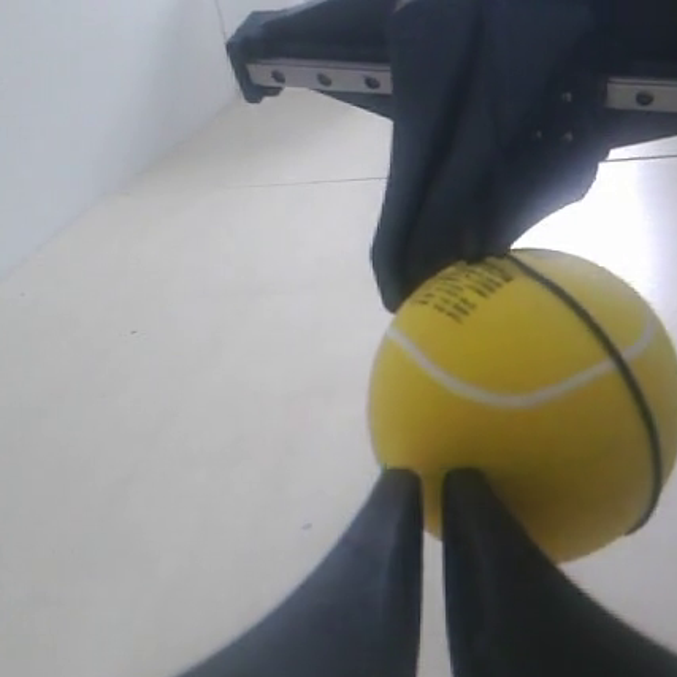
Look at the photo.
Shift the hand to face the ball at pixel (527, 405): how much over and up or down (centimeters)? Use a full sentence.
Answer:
Relative to where the gripper currently aims, the ball at pixel (527, 405) lies 1.4 centimetres to the right and 1.7 centimetres up.
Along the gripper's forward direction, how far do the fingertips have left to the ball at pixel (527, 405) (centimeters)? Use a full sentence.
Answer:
Along where the gripper points, the separation between its tips and the ball at pixel (527, 405) is 1.7 centimetres.
